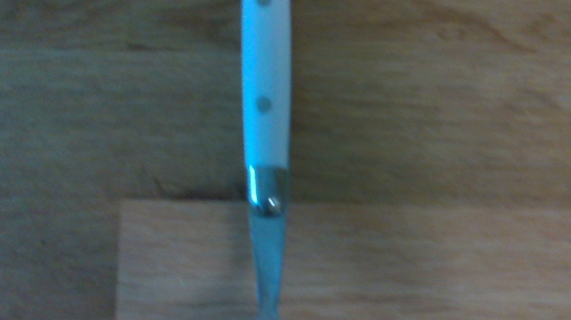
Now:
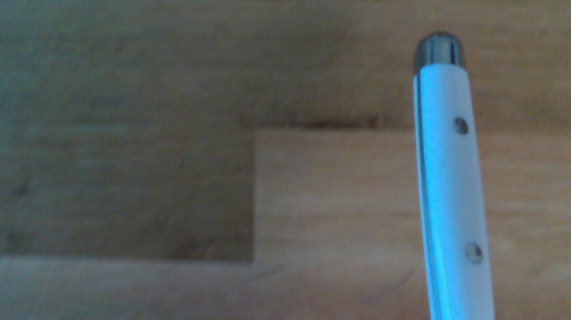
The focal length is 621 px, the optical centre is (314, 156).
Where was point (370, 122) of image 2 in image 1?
[240, 192]
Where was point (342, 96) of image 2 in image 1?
[209, 165]
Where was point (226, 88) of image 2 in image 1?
[89, 157]
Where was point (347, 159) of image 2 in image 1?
[213, 230]
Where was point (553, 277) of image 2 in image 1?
out of view
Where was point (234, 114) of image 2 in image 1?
[97, 184]
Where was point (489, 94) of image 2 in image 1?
[358, 163]
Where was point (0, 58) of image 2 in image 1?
out of view
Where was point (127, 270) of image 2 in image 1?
out of view
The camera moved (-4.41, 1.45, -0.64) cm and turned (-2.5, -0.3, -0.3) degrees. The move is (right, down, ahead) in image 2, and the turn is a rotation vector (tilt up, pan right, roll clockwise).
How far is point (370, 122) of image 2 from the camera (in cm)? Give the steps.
Match in image 1: (240, 192)
Lens distortion: small
Corrected for the turn = (240, 192) rotated by (2.5, 0.3, 0.3) degrees = (243, 164)
Parallax in x = 243 - 370 = -127 px
Pixels from centre = 243 - 314 = -71 px
Depth = (focal length * move right - pixels from centre * move ahead) / parallax = (621 * (-4.41) - (-71) * (-0.64)) / (-127) = (-2738.61 - 45.44) / (-127) = -2784.05 / (-127) = 21.9 cm
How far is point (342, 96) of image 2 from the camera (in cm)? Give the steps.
Match in image 1: (209, 165)
Lens distortion: small
Corrected for the turn = (209, 165) rotated by (2.5, 0.3, 0.3) degrees = (212, 137)
Parallax in x = 212 - 342 = -130 px
Pixels from centre = 212 - 314 = -102 px
Depth = (focal length * move right - pixels from centre * move ahead) / parallax = (621 * (-4.41) - (-102) * (-0.64)) / (-130) = (-2738.61 - 65.28) / (-130) = -2803.89 / (-130) = 21.6 cm
